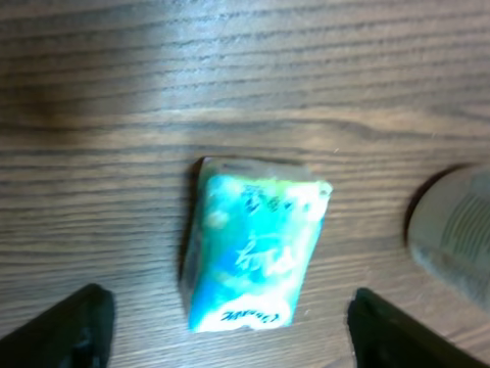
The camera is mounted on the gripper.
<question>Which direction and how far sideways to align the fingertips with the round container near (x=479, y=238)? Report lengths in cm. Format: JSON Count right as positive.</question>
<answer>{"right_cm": 12}</answer>
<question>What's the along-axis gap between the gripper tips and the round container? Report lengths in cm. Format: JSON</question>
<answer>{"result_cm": 5}</answer>
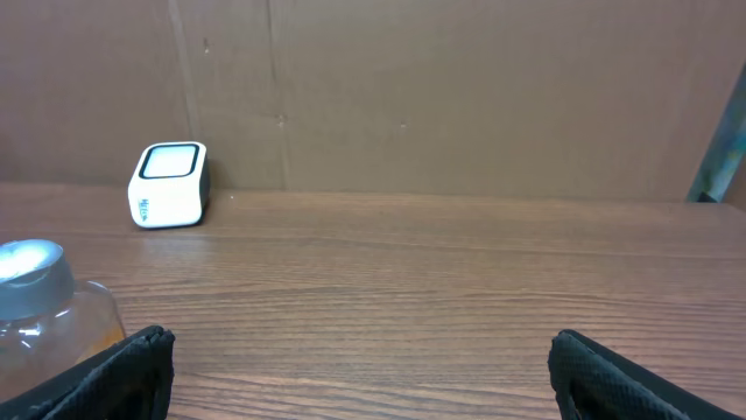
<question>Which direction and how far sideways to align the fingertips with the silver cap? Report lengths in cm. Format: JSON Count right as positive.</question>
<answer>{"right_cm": -15}</answer>
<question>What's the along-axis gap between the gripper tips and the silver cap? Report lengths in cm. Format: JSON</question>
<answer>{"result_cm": 6}</answer>
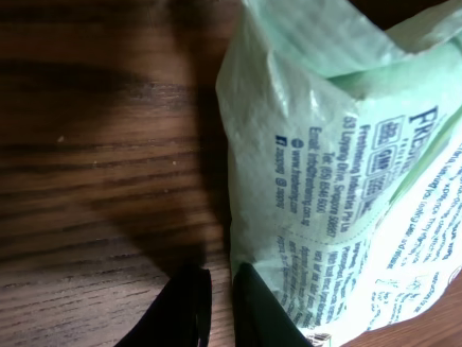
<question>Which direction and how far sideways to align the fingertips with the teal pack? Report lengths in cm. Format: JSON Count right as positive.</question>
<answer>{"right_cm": 3}</answer>
